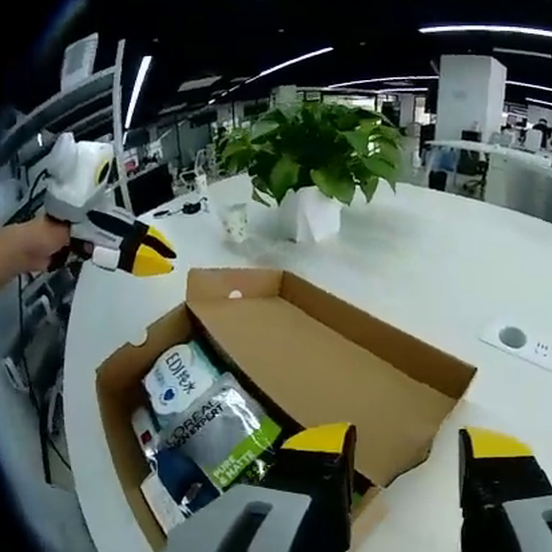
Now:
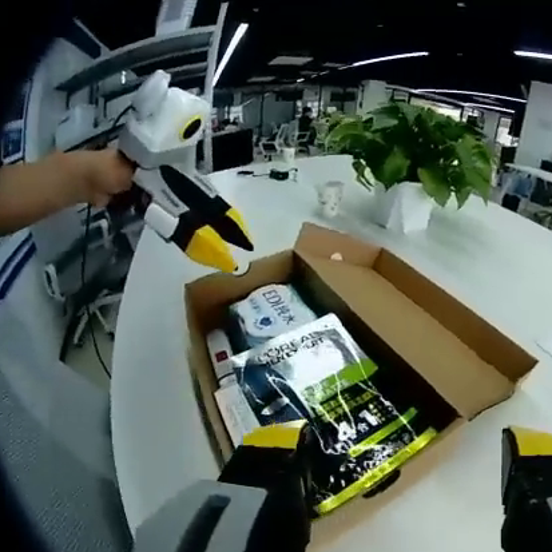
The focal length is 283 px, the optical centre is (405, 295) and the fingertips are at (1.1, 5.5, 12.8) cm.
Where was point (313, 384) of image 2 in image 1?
[220, 462]
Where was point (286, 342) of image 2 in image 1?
[189, 417]
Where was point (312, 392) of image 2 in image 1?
[221, 471]
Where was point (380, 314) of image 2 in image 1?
[288, 353]
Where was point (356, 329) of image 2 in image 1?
[253, 386]
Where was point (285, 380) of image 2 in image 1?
[194, 462]
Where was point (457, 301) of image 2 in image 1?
[373, 317]
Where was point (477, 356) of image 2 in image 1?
[407, 375]
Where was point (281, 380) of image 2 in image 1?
[191, 462]
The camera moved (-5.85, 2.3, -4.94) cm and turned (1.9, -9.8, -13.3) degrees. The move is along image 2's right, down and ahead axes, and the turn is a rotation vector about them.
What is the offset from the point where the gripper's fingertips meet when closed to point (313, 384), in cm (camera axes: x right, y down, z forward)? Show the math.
Same point in image 1: (220, 462)
Lens distortion: too large to triangulate
Estimated depth ≈ 21.6 cm
Right of the camera ≈ -7.6 cm
Down from the camera ≈ 7.3 cm
From the fingertips = (right, down, depth) − fingertips = (-7.6, 7.3, 21.6) − (1.1, 5.5, 12.8) = (-8.7, 1.8, 8.8) cm
Between the fingers? no
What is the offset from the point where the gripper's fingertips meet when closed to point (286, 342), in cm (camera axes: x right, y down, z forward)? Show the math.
Same point in image 1: (189, 417)
Lens distortion: too large to triangulate
Estimated depth ≈ 24.4 cm
Right of the camera ≈ -11.1 cm
Down from the camera ≈ 4.4 cm
From the fingertips = (right, down, depth) − fingertips = (-11.1, 4.4, 24.4) − (1.1, 5.5, 12.8) = (-12.2, -1.1, 11.6) cm
Between the fingers? no
